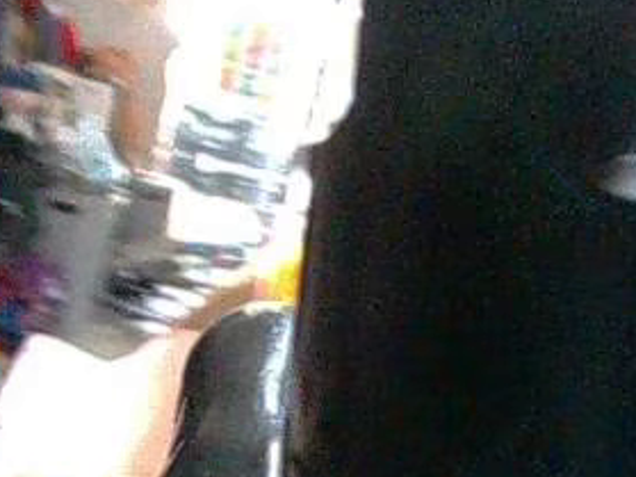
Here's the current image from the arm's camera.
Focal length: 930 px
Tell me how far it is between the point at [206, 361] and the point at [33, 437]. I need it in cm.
103.6 centimetres

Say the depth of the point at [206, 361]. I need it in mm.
82 millimetres

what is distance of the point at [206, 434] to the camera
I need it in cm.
6.9 centimetres

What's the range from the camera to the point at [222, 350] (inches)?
3.2 inches

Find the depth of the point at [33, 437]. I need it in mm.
1046 millimetres

